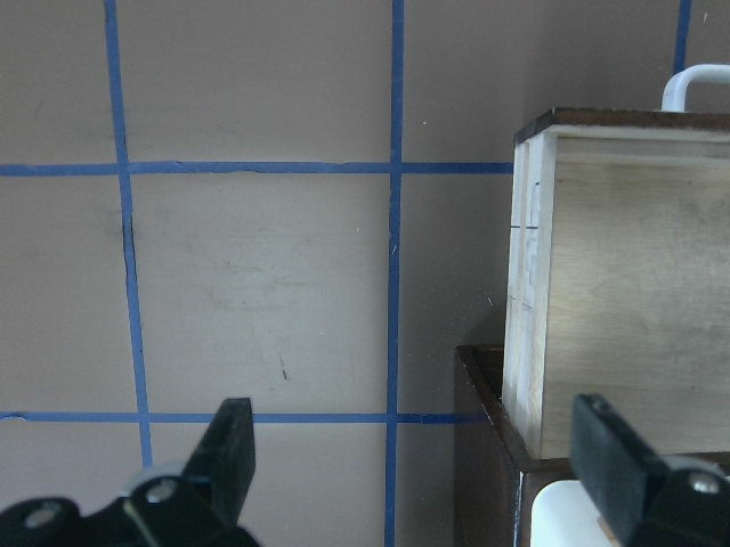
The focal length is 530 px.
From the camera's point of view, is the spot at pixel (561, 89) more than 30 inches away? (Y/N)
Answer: N
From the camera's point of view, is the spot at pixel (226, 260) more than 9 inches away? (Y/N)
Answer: Y
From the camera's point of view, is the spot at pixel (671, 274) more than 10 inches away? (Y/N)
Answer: Y
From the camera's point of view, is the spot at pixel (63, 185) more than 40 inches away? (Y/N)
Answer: N
